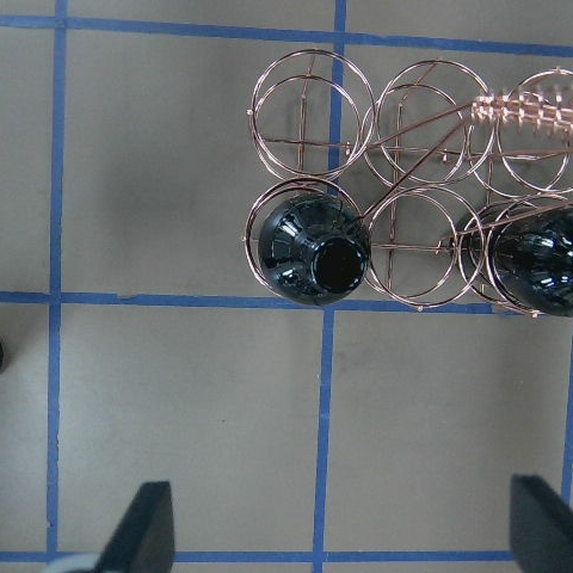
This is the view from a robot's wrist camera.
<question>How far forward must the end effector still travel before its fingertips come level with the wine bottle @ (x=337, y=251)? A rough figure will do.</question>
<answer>9 centimetres</answer>
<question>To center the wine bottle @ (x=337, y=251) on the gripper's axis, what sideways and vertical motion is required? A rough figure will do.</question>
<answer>1 centimetre to the right / 7 centimetres up</answer>
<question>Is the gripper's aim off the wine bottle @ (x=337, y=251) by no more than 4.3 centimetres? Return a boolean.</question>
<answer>False</answer>
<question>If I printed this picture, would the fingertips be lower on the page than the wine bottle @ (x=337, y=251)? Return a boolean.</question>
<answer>True</answer>
